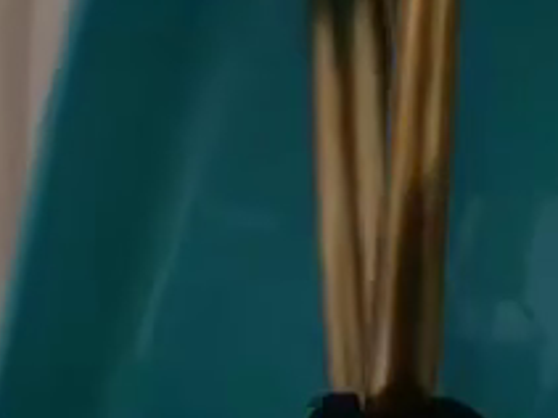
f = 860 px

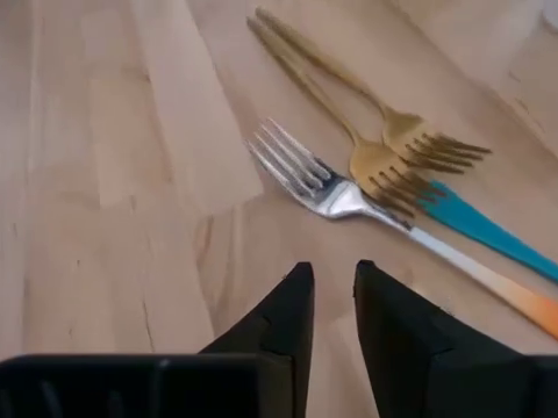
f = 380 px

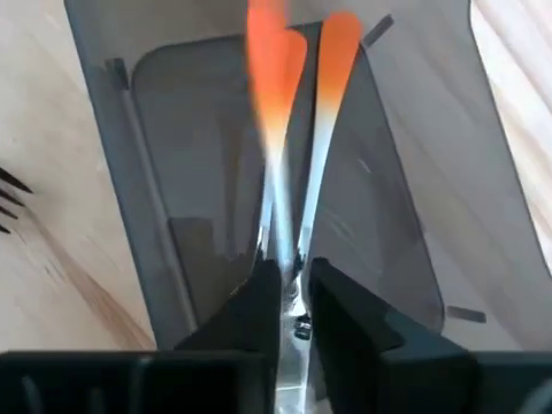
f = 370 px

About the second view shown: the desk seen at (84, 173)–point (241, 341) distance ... 0.218 m
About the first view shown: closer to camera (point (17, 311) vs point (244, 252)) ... Point (17, 311)
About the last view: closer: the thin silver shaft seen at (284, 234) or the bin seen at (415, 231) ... The thin silver shaft
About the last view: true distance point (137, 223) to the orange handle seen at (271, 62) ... 0.097 m
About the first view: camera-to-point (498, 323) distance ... 0.197 m
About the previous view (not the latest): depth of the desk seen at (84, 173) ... 0.242 m
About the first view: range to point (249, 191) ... 0.204 m
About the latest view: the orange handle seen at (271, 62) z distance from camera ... 0.177 m
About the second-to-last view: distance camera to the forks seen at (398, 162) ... 0.194 m
